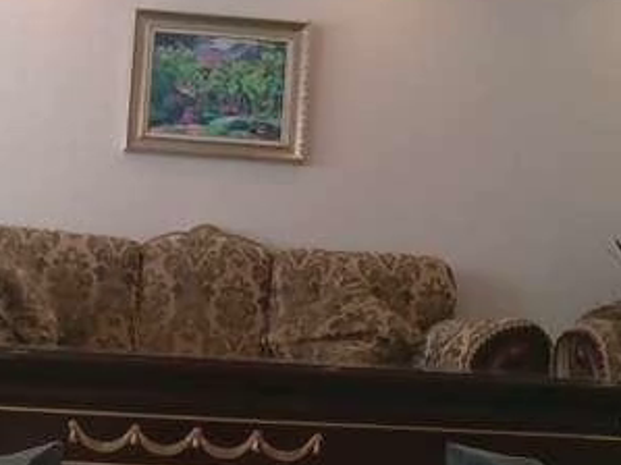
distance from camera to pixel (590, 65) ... 12.4 ft
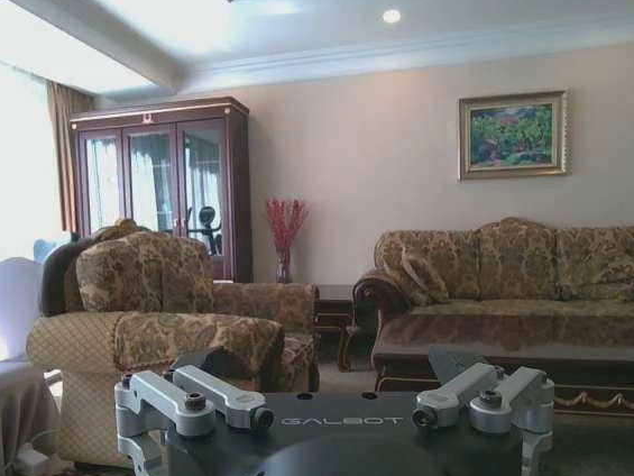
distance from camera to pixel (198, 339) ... 4.6 ft
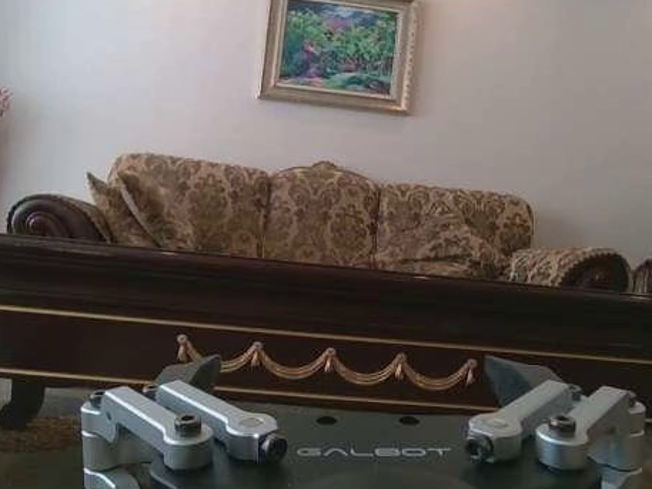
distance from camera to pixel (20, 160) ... 8.9 ft
